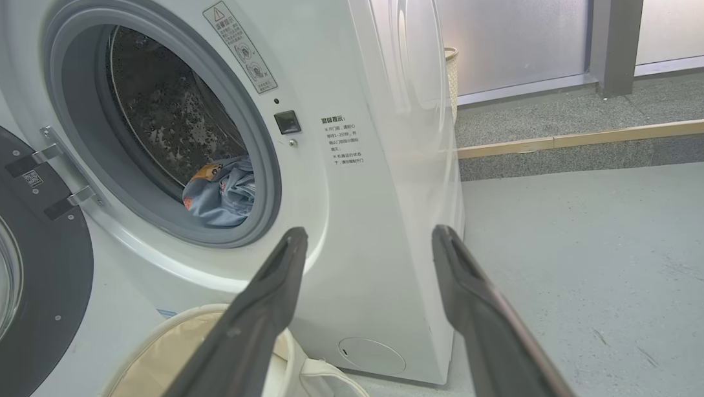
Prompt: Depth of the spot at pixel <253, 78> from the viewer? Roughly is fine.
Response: It's about 29 cm away.

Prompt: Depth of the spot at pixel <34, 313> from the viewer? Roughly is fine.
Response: It's about 43 cm away.

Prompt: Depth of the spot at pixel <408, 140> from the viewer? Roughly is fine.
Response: It's about 34 cm away.

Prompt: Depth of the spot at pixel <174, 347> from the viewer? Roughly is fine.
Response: It's about 53 cm away.

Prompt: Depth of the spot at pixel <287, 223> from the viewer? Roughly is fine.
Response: It's about 40 cm away.

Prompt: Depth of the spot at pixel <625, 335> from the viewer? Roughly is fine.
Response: It's about 48 cm away.

